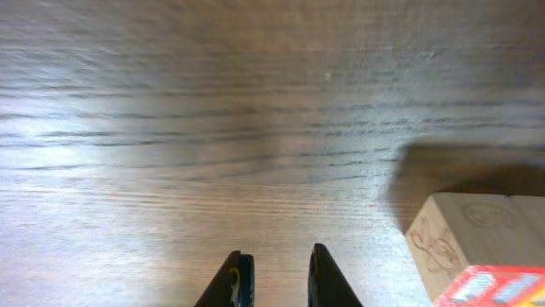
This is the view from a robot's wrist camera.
### Point (98, 55) to point (80, 247), how far?
1) 9.7 centimeters
2) 21.1 centimeters
1) 9.7 centimeters

### From where this photo was taken, how far away is point (80, 247)?
1) 13.5 centimeters
2) 9.0 centimeters
1) 13.5 centimeters

### which is nearer, point (122, 78) or point (284, 198)
1) point (122, 78)
2) point (284, 198)
1) point (122, 78)

### Does the gap between the lens and point (98, 55) exceed 5 centimeters?
1) Yes
2) No
1) Yes

### Camera-to-point (322, 135) range?
1) 9.7 centimeters
2) 5.0 centimeters
3) 2.6 centimeters
4) 18.7 centimeters
1) 9.7 centimeters

### In this picture, how far from the camera is point (83, 235)?
1) 7.2 centimeters
2) 13.0 centimeters
3) 3.9 centimeters
2) 13.0 centimeters

### From the camera, how far is point (250, 216)?
1) 12.2 centimeters
2) 54.1 centimeters
3) 32.9 centimeters
4) 20.1 centimeters
1) 12.2 centimeters

